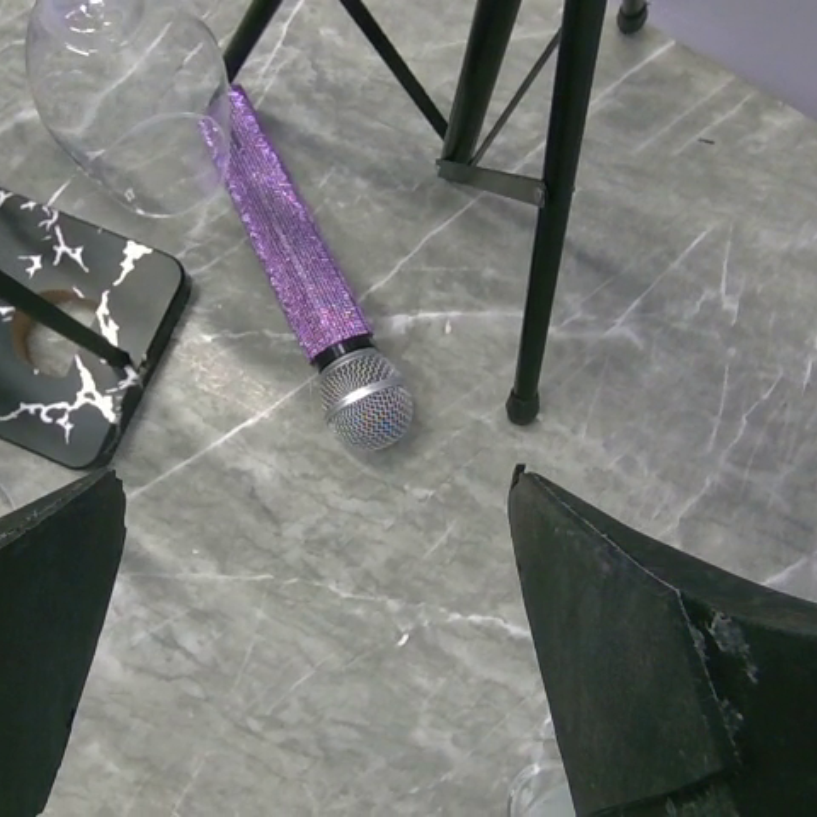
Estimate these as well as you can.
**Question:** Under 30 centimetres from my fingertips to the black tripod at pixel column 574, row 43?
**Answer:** Yep.

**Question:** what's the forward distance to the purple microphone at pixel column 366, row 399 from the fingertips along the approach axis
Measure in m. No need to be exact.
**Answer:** About 0.15 metres along the axis.

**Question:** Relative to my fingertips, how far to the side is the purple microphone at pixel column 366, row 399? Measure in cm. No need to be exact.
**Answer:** 2 centimetres to the right.

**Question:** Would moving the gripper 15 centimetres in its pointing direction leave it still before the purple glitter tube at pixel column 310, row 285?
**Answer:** Yep.

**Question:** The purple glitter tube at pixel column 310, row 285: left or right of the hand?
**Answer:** It's left for the purple glitter tube at pixel column 310, row 285.

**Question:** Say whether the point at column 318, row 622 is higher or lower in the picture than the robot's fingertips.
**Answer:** In the picture, the point at column 318, row 622 appears lower than the robot's fingertips.

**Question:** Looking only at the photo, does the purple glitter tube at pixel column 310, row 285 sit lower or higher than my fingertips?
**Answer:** In the photo, the purple glitter tube at pixel column 310, row 285 appears higher than the fingertips.

